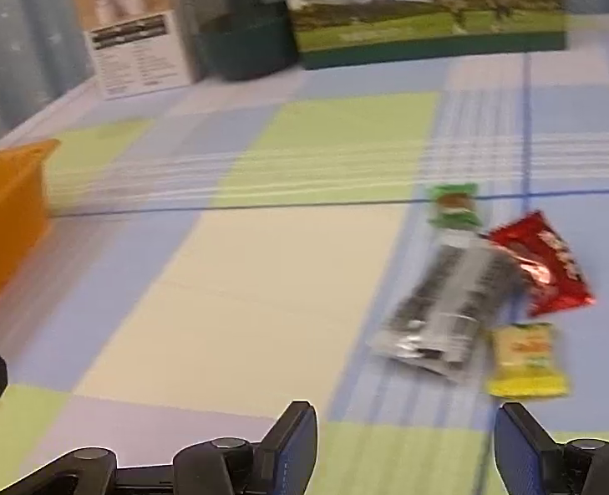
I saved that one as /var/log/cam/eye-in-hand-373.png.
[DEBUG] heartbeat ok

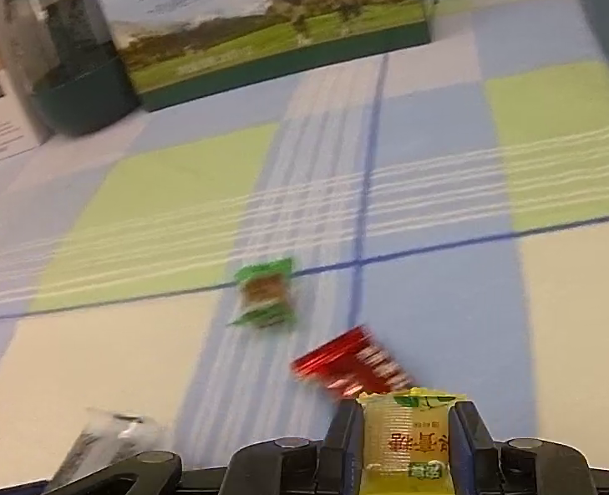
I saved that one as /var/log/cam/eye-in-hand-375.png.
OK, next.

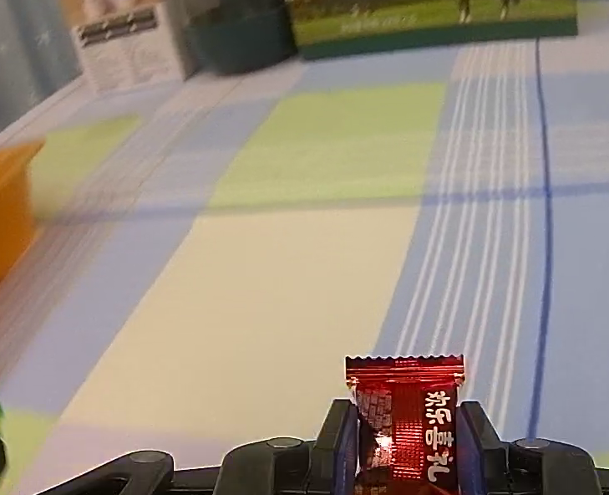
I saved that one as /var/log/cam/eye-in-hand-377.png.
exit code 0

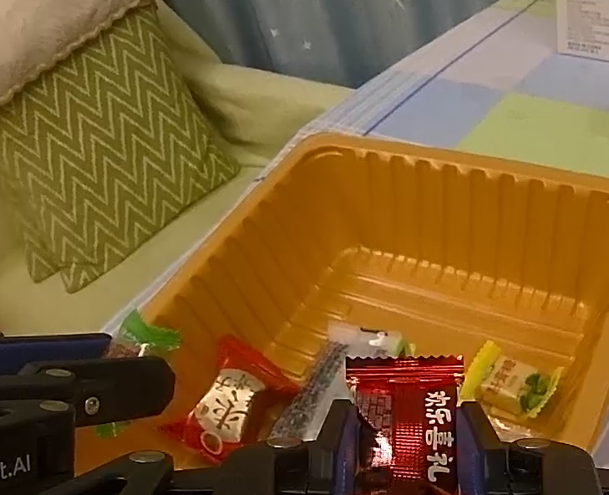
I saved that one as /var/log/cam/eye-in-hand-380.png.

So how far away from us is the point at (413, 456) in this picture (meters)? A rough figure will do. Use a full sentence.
The camera depth at the point at (413, 456) is 0.13 m.
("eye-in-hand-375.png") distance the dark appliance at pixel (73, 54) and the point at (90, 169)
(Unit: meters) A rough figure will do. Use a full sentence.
A straight line from the dark appliance at pixel (73, 54) to the point at (90, 169) would be 0.13 m long.
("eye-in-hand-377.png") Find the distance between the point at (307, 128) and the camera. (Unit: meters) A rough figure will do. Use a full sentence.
The distance from the camera to the point at (307, 128) is 0.47 m.
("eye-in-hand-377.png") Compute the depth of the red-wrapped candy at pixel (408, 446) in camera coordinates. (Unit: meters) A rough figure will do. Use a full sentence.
Measured from the camera, the red-wrapped candy at pixel (408, 446) is 0.14 m away.
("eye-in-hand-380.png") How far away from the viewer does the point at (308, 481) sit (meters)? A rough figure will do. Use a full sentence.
The point at (308, 481) is at a depth of 0.09 m.
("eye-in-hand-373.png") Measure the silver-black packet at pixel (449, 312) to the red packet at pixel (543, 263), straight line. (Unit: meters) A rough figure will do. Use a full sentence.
The straight-line distance between the silver-black packet at pixel (449, 312) and the red packet at pixel (543, 263) is 0.05 m.
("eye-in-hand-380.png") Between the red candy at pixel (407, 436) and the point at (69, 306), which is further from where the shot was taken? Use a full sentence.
As for the point at (69, 306) and the red candy at pixel (407, 436), the farther away is the point at (69, 306).
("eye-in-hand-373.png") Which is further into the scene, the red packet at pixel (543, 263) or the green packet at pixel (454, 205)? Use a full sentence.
Between the green packet at pixel (454, 205) and the red packet at pixel (543, 263), the one that lies farther from the camera is the green packet.
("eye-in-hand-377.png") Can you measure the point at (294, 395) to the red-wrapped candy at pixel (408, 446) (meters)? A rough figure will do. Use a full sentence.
The point at (294, 395) and the red-wrapped candy at pixel (408, 446) are 0.13 m apart.
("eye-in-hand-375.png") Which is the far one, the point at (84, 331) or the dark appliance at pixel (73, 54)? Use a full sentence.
Measured from the camera, the farther of the point at (84, 331) and the dark appliance at pixel (73, 54) is the dark appliance at pixel (73, 54).
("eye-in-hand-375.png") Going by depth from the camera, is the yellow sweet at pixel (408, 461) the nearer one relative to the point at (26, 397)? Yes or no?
yes
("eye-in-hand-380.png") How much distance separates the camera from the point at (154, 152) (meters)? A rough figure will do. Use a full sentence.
The point at (154, 152) is at a depth of 1.03 m.
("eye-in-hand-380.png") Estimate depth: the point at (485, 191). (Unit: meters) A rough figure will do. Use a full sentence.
The depth of the point at (485, 191) is 0.31 m.
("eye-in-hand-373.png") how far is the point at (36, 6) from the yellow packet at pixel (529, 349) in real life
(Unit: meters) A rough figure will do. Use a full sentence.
The straight-line distance between the yellow packet at pixel (529, 349) and the point at (36, 6) is 1.05 m.
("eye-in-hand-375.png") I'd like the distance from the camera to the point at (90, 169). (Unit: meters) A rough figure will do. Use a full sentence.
The range from the camera to the point at (90, 169) is 0.50 m.
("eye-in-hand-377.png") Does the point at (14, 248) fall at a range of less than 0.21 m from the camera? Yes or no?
no
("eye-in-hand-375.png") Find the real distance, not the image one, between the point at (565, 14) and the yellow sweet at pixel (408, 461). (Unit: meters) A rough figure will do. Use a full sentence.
Measured point to point, the point at (565, 14) and the yellow sweet at pixel (408, 461) are 0.45 m apart.
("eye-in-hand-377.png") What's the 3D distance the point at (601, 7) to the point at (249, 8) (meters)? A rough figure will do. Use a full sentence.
The direct distance between the point at (601, 7) and the point at (249, 8) works out to 0.37 m.
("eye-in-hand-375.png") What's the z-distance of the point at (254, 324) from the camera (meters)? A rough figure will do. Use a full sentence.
The point at (254, 324) has a depth from the camera of 0.28 m.
